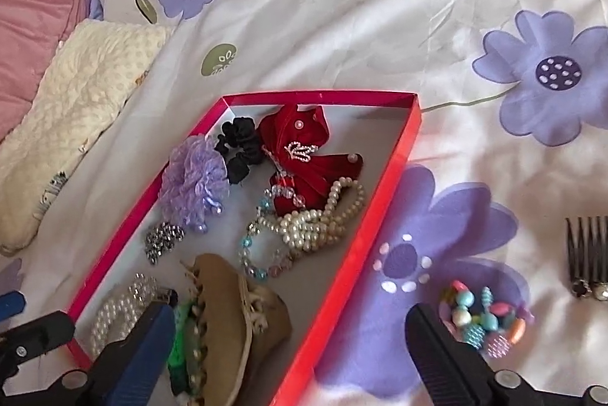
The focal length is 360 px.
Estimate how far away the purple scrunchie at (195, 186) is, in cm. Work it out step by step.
Physical size ≈ 6.9 cm
Edge pixels: (181, 225), (209, 140)
Size in the image = √((209 − 181)² + (225 − 140)²) = 89 px
Depth = focal length × physical size ÷ size in the image = 360 × 6.9 ÷ 89 = 27.9 cm
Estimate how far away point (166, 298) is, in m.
0.251
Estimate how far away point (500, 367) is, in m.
0.148
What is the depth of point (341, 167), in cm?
26.6
